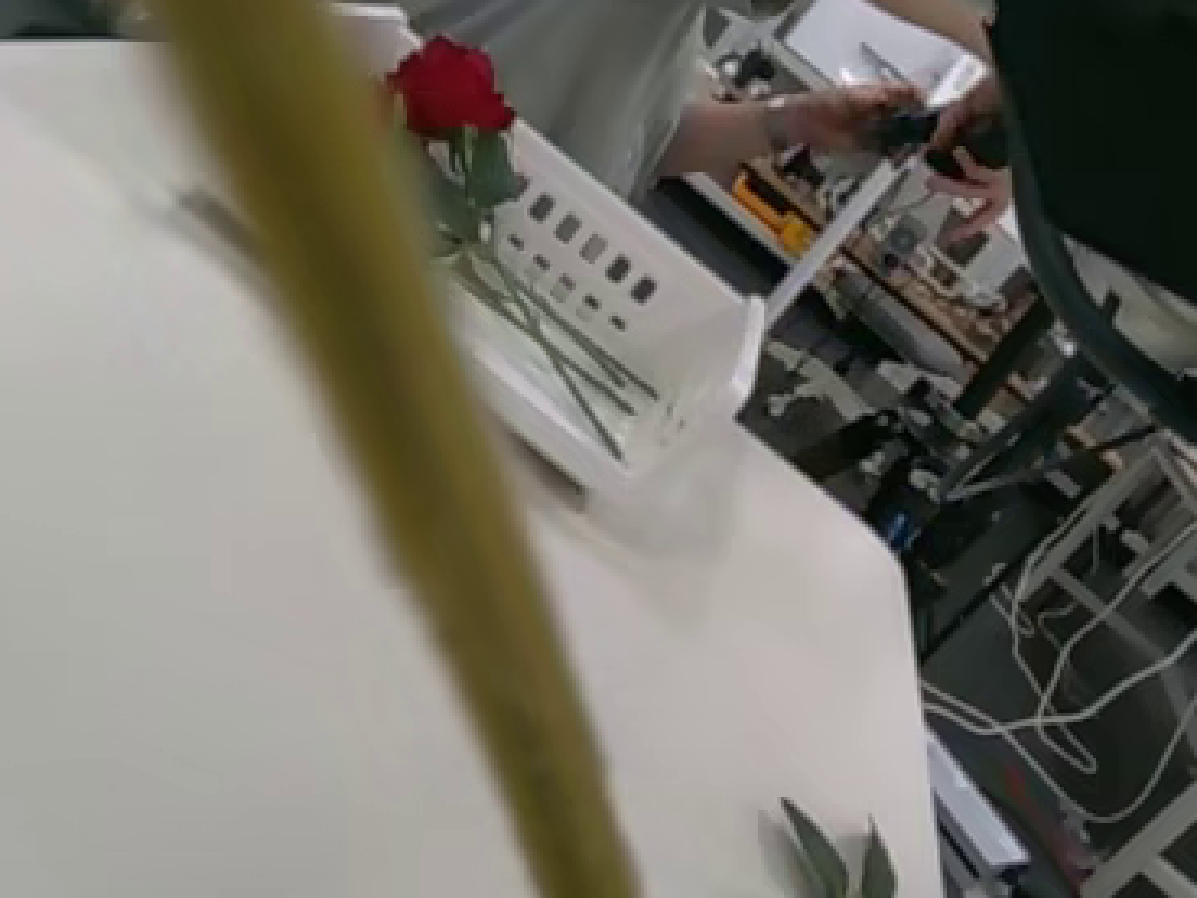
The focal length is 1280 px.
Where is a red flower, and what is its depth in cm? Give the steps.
Pixel: (437, 89)
Opposite edges: (405, 115), (492, 71)
Span in pixels = √((492 - 405)² + (115 - 71)²) = 97 px
True span ≈ 6.6 cm
Depth = focal length × true span / span in pixels = 1280 × 6.6 / 97 = 87.1 cm
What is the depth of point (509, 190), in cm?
89.3
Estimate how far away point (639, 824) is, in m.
0.557
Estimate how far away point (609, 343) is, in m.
0.989
